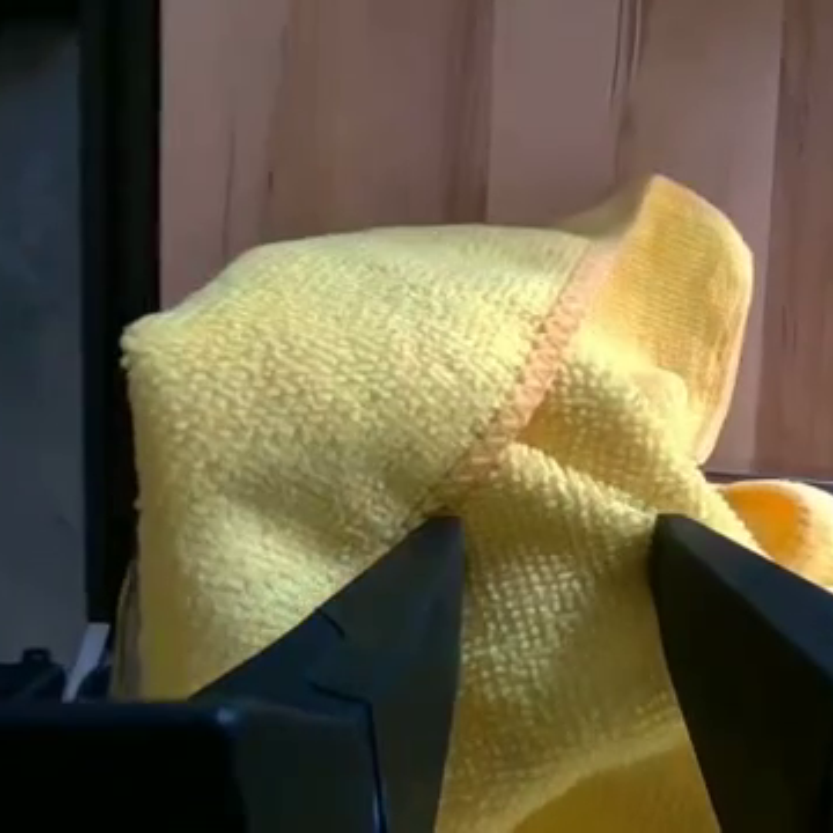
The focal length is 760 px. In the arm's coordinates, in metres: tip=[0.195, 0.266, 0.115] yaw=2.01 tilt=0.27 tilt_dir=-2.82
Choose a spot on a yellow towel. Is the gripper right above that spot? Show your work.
Yellow towel: pixel (475, 371)
Where the gripper would land: (570, 541)
Offset right in the image ≈ -0.015 m
Offset up in the image ≈ 0.025 m
Image right, in the arm's axes = (cos(yaw), sin(yaw)) = (cos(2.01), sin(2.01)) = (-0.425, 0.905)
Image up, in the arm's axes = (-sin(yaw), cos(yaw)) = (-0.905, -0.425)
Move = offset right × image right + offset up × image up = -0.015 × (-0.425, 0.905) + 0.025 × (-0.905, -0.425) = (-0.016, -0.024) m
Target = tip + move = (0.195, 0.266) + (-0.016, -0.024) = (0.179, 0.242) m
Distance to move = √((-0.016)² + (-0.024)²) = 0.029 m
Lined up (within 0.02 m)? 0.029 ≥ 0.02, so no
